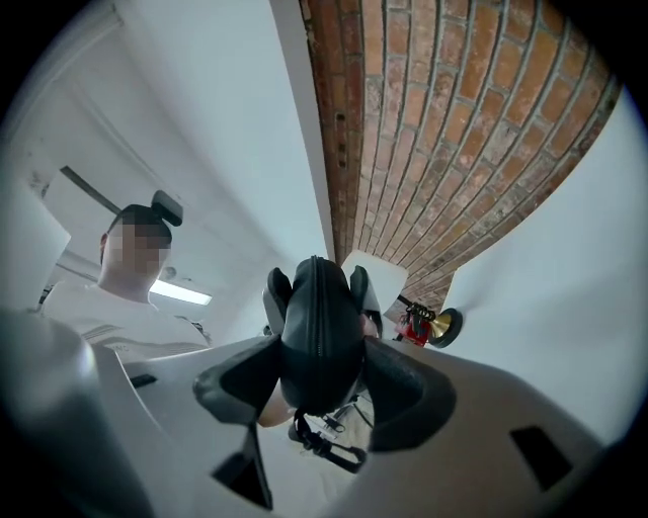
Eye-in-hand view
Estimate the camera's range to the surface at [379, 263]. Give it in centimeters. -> 41.9
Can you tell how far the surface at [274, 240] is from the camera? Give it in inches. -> 86.6
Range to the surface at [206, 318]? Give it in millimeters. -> 2665
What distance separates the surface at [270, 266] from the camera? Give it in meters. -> 3.067
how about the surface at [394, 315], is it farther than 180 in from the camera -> no
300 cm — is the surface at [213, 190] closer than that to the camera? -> yes
